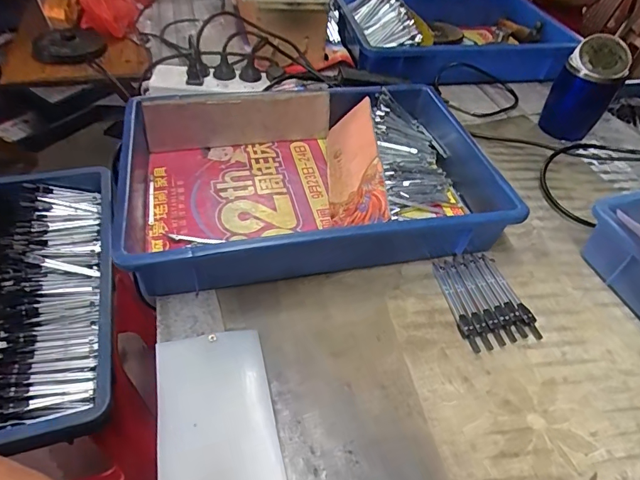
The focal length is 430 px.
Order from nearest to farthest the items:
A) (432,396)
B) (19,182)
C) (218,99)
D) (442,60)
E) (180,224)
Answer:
(432,396) < (180,224) < (218,99) < (19,182) < (442,60)

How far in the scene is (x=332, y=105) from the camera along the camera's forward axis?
590 mm

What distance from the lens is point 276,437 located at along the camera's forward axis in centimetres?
34.7

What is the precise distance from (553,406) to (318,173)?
36.9 centimetres

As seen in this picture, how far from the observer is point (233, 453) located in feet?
1.102

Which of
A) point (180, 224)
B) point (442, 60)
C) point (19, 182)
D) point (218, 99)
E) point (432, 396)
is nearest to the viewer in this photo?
point (432, 396)

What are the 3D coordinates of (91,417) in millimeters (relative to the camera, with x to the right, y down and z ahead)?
(-229, 178, 431)

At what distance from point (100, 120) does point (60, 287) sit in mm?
1021

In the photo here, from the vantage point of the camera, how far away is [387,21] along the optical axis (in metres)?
0.729

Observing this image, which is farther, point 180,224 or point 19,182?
point 19,182

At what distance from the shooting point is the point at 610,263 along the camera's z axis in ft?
1.540

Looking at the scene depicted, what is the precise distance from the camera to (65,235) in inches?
24.20

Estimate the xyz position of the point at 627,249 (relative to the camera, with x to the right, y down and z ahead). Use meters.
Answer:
(0.321, 0.010, 0.450)

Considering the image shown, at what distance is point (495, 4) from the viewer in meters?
0.887

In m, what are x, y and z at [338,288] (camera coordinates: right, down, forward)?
(0.020, 0.052, 0.469)

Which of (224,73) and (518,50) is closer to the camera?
(224,73)

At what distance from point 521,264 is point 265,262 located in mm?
303

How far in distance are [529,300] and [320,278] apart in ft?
0.763

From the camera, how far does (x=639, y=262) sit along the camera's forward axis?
443mm

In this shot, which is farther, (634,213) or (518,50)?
(518,50)

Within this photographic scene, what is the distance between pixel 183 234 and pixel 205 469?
0.246 m

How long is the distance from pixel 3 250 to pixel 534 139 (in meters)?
0.785

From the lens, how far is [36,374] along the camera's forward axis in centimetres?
49.1
